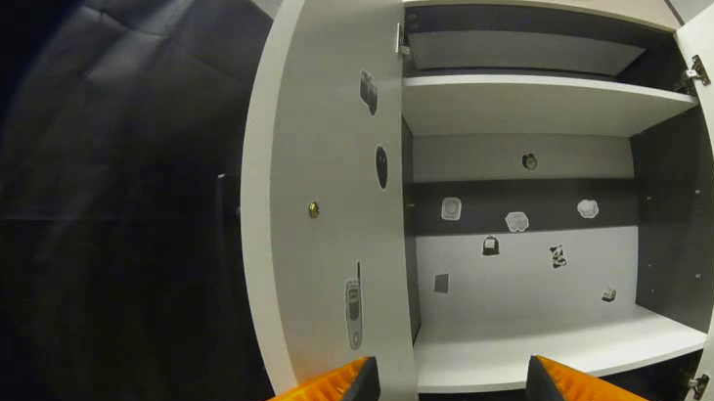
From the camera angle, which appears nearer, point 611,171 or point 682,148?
point 682,148

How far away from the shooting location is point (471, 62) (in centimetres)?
54.6

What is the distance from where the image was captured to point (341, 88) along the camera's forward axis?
7.32 inches

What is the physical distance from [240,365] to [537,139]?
887 mm

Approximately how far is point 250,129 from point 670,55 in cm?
63.1

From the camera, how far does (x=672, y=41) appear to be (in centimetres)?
25.8

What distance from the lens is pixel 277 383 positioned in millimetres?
112

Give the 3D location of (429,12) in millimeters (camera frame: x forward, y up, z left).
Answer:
(399, 336, -85)

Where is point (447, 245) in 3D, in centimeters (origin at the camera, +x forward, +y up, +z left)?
(56.4, -9.8, -16.9)

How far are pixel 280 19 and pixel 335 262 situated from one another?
0.485ft

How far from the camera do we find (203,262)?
0.642 meters

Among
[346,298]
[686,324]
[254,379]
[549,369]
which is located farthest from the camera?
[254,379]

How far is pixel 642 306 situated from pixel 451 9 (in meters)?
0.737

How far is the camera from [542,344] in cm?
39.5

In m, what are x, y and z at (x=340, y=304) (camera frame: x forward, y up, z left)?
(0.169, -0.066, 0.012)

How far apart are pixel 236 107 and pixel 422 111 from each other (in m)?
0.543

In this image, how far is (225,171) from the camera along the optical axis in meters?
0.732

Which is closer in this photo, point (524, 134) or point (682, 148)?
point (682, 148)

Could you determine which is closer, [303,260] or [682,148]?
[303,260]

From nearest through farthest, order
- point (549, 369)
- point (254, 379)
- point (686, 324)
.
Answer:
point (549, 369)
point (686, 324)
point (254, 379)

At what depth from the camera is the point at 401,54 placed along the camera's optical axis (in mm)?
366

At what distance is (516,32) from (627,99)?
231 millimetres

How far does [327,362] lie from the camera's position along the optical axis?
0.139 m
